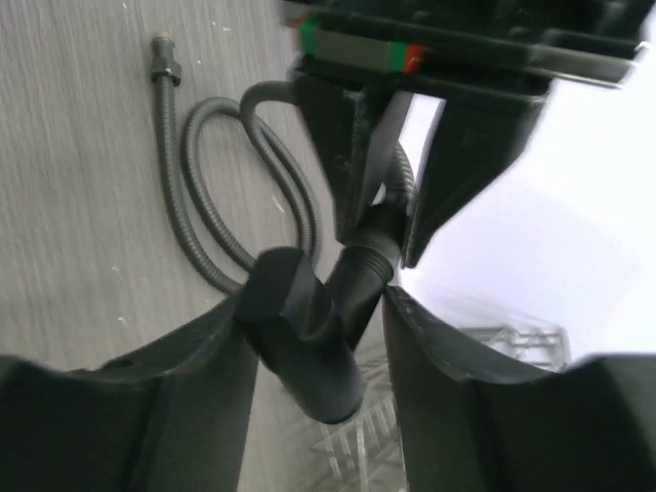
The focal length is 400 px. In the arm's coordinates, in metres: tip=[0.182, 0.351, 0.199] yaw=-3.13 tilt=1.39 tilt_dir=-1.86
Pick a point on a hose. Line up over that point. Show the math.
Hose: pixel (285, 171)
Spot straight below the gripper: (68, 327)
Error right in the picture ≈ 0.184 m
Error up in the picture ≈ 0.196 m
Picture right, in the arm's axes = (cos(yaw), sin(yaw)) = (cos(-3.13), sin(-3.13)) = (-1.000, -0.012)
Picture up, in the arm's axes = (-sin(yaw), cos(yaw)) = (0.012, -1.000)
Move = error right × picture right + error up × picture up = 0.184 × (-1.000, -0.012) + 0.196 × (0.012, -1.000) = (-0.182, -0.198) m
Goal = tip + move = (0.182, 0.351) + (-0.182, -0.198) = (0.000, 0.153) m
Length of the move = √((-0.182)² + (-0.198)²) = 0.269 m
Already lined up (within 0.02 m)? 0.269 ≥ 0.02, so no
